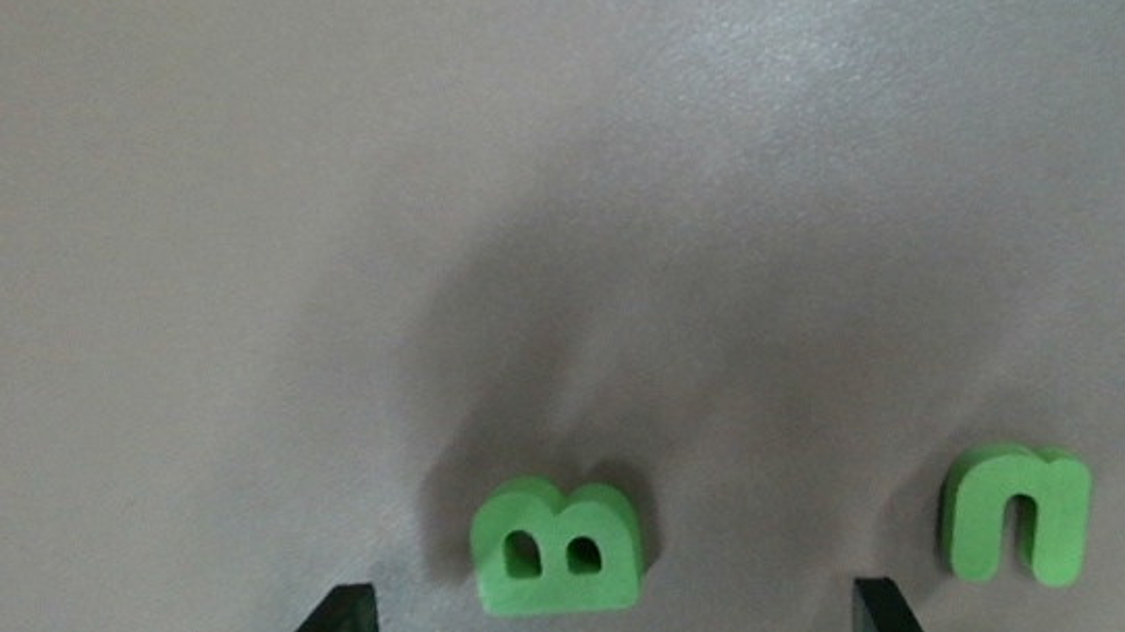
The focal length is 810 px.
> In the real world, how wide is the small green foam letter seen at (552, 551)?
33 millimetres
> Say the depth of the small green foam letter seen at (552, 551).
153 millimetres
